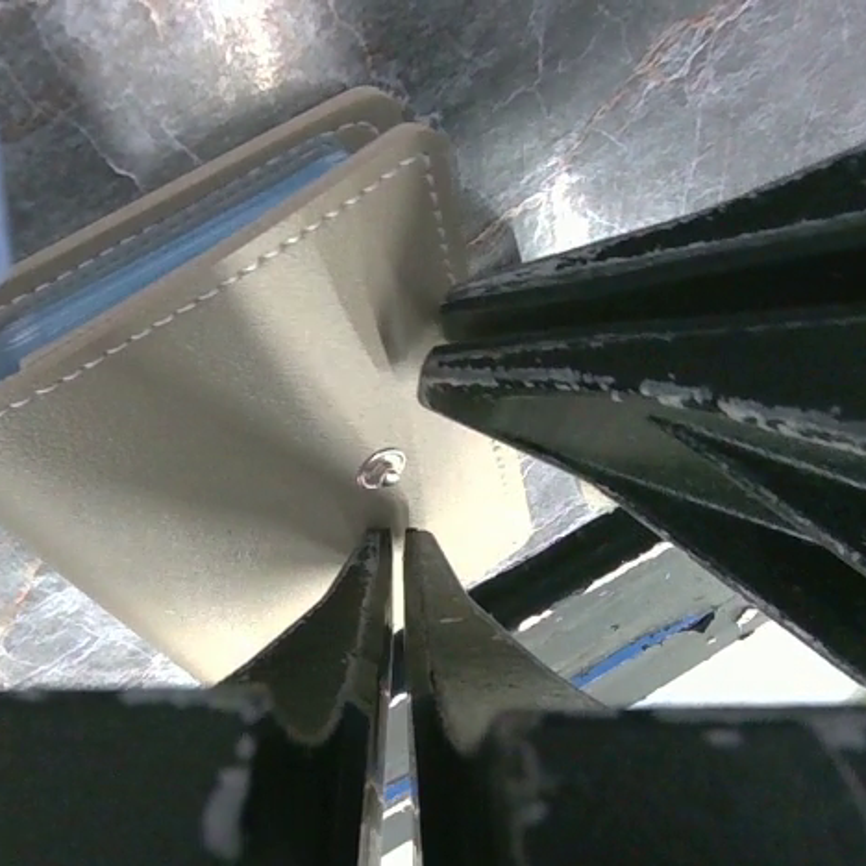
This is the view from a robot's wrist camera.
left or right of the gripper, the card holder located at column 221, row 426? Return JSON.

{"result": "left"}

